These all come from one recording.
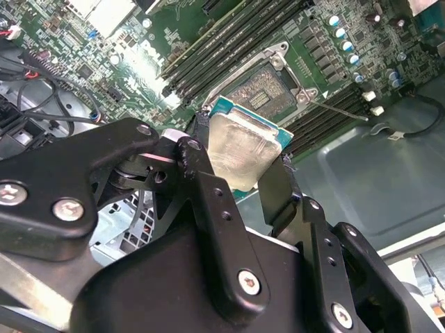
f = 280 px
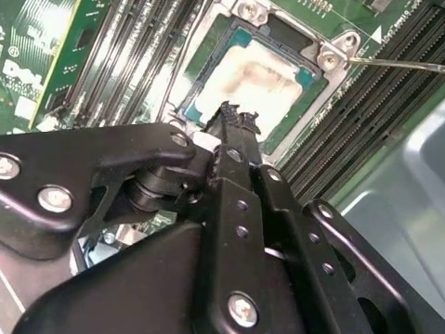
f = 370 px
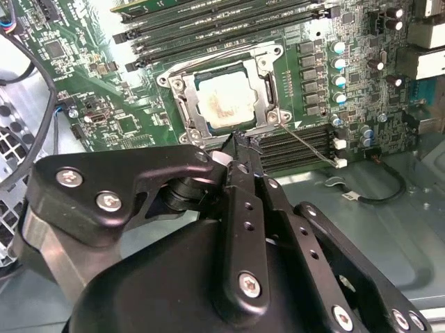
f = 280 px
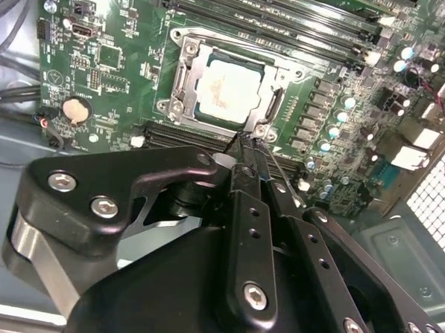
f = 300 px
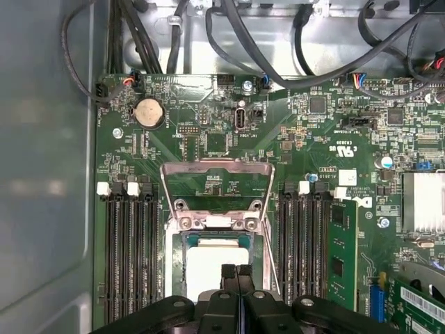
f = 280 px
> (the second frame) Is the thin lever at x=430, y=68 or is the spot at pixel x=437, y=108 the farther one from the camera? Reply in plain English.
the spot at pixel x=437, y=108
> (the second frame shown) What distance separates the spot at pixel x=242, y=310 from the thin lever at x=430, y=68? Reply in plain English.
I get 0.116 m.
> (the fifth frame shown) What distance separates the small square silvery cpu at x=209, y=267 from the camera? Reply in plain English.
Maybe 0.190 m.
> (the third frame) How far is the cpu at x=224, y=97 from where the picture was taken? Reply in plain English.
I'd estimate 0.225 m.
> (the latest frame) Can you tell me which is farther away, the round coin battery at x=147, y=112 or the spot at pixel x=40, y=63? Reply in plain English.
My answer is the round coin battery at x=147, y=112.
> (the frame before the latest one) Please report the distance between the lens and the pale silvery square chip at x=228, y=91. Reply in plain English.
Maybe 0.223 m.
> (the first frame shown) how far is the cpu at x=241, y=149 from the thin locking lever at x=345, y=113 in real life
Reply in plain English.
About 0.188 m.
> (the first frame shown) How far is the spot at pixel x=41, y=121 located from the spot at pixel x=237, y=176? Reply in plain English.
approx 0.267 m
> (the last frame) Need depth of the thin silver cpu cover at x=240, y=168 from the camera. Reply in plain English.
Somewhere near 0.200 m.
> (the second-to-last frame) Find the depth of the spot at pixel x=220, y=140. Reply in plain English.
It's 0.253 m away.
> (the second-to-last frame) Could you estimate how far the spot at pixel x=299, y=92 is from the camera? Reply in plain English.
Around 0.230 m.
